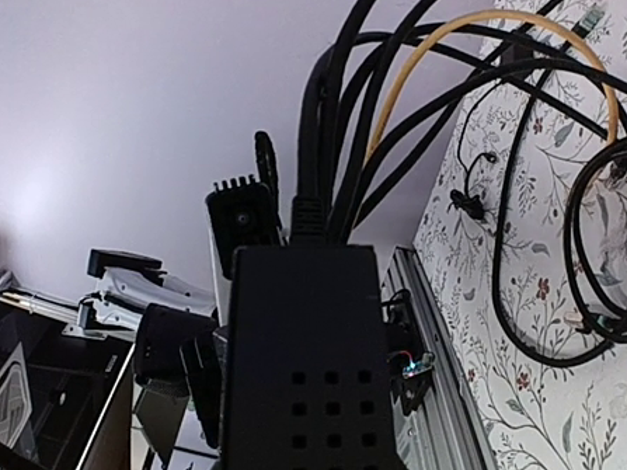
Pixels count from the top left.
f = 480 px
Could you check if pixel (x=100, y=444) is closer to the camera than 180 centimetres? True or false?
False
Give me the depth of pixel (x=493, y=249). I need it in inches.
18.4 inches
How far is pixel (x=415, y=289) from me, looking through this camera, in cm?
66.4 centimetres
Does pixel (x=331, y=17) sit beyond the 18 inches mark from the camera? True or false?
True
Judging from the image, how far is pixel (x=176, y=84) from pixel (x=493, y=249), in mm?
511 millimetres
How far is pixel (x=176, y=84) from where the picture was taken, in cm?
68.4 centimetres
